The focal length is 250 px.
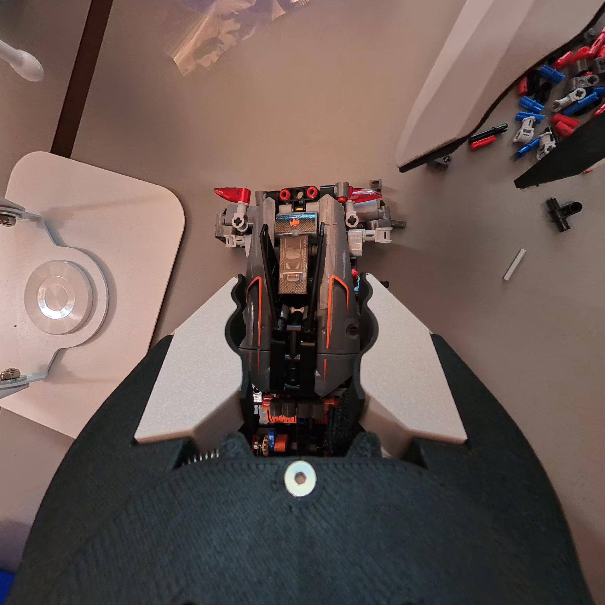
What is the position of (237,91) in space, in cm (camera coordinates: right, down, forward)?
(-5.2, -16.8, 20.3)

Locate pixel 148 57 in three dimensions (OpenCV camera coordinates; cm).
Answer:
(-12.8, -20.3, 21.1)

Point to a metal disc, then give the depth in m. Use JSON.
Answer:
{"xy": [59, 297], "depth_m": 0.210}

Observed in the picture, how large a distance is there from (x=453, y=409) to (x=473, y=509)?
24 mm

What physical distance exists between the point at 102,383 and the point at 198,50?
11.27 inches

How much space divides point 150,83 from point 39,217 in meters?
0.145

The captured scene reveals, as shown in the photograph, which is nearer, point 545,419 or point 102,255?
point 545,419

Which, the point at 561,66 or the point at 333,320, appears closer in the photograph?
the point at 333,320

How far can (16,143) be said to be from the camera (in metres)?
0.226

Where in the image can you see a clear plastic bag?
(222, 36)

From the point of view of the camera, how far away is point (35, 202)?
22.0 cm

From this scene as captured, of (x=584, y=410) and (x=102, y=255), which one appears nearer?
(x=584, y=410)

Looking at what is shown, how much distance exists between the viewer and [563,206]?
0.170m

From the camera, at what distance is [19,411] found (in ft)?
0.738

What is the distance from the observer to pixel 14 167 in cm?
22.2

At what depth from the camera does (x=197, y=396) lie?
0.069 meters

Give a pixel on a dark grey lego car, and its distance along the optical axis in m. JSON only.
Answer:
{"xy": [297, 294], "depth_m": 0.140}

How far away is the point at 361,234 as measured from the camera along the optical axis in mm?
140

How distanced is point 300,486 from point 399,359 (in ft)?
0.152

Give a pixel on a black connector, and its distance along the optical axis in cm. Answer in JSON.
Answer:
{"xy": [561, 212], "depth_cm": 17.2}

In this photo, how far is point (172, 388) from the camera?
7.1 cm

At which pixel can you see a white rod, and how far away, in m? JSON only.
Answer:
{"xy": [514, 264], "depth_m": 0.178}
